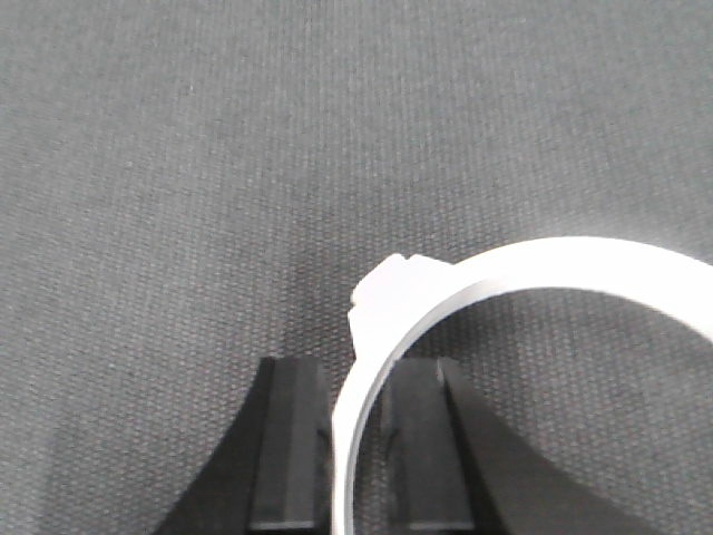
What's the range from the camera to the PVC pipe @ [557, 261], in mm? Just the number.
132
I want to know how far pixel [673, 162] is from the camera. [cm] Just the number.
16.0
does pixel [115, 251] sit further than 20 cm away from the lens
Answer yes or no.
no
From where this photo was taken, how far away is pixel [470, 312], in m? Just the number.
0.148
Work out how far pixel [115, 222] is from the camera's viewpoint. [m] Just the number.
0.165
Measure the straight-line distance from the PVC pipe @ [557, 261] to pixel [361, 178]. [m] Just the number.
0.062
